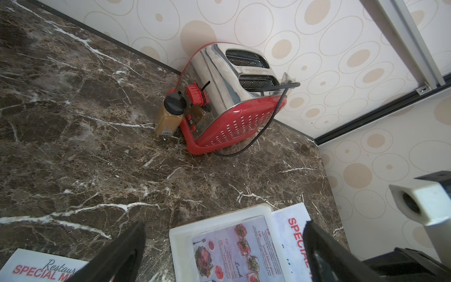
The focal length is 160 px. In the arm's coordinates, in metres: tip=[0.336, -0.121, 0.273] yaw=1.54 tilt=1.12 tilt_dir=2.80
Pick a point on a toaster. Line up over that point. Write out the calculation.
Toaster: at (226, 73)
Spot straight below the gripper: (145, 241)
Offset right in the picture ≈ 0.052 m
Offset up in the picture ≈ 0.256 m
Picture right, in the arm's axes = (cos(yaw), sin(yaw)) = (cos(1.54), sin(1.54)) = (0.031, 1.000)
Picture up, in the arm's axes = (-sin(yaw), cos(yaw)) = (-1.000, 0.031)
Move = offset right * picture right + offset up * picture up = 0.052 * (0.031, 1.000) + 0.256 * (-1.000, 0.031) = (-0.254, 0.060) m
New position = tip + move = (0.336, -0.121) + (-0.254, 0.060) = (0.082, -0.061) m
Length of the move = sqrt((-0.254)^2 + 0.060^2) = 0.261 m
Already lined up (within 0.02 m)? 0.261 >= 0.02, so no
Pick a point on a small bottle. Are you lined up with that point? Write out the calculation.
Small bottle: at (171, 111)
Spot straight below the gripper: (145, 241)
Offset right in the picture ≈ -0.018 m, after correcting for the viewing angle (in raw pixels, the point is right of the landing spot)
Offset up in the picture ≈ 0.204 m
Picture right, in the arm's axes = (cos(yaw), sin(yaw)) = (cos(1.54), sin(1.54)) = (0.031, 1.000)
Picture up, in the arm's axes = (-sin(yaw), cos(yaw)) = (-1.000, 0.031)
Move = offset right * picture right + offset up * picture up = -0.018 * (0.031, 1.000) + 0.204 * (-1.000, 0.031) = (-0.205, -0.012) m
New position = tip + move = (0.336, -0.121) + (-0.205, -0.012) = (0.131, -0.133) m
Length of the move = sqrt((-0.205)^2 + (-0.012)^2) = 0.205 m
Lined up (within 0.02 m)? 0.205 >= 0.02, so no
